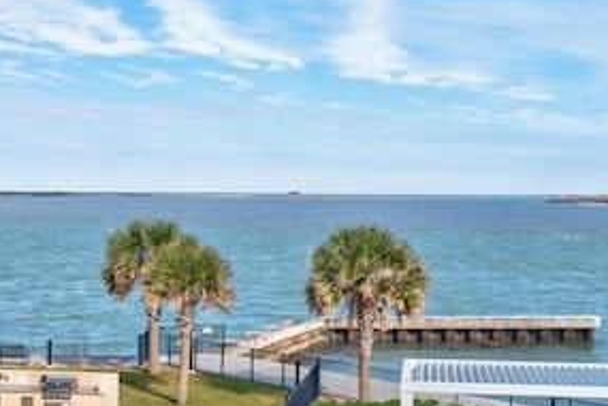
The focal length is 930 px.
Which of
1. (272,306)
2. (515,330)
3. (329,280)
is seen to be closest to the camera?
(329,280)

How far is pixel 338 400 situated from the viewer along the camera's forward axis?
77.7 feet

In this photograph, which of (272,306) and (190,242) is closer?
(190,242)

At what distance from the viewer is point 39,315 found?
185ft

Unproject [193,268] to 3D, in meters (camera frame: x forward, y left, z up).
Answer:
(22.86, 2.68, -1.60)

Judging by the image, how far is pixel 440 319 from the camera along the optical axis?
169 feet

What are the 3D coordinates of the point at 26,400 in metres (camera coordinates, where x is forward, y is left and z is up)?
(21.87, 6.39, -4.58)

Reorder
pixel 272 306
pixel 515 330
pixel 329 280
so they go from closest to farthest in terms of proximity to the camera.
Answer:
pixel 329 280 < pixel 515 330 < pixel 272 306

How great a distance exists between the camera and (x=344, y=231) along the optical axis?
78.0ft

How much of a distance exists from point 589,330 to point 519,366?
35087mm

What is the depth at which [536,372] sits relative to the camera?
1645cm

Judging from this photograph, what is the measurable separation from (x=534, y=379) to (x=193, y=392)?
11806 mm

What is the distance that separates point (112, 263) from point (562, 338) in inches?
1243

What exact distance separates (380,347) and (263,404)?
2754cm

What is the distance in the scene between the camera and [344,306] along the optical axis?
80.0 feet

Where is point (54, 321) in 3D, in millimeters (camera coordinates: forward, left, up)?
(54008, 14189, -6795)

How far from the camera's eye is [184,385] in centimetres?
2336

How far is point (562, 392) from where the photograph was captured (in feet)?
49.5

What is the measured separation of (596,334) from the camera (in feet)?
172

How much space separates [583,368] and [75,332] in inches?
1498

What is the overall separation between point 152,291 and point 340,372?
7.42 m

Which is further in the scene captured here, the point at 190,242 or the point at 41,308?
the point at 41,308
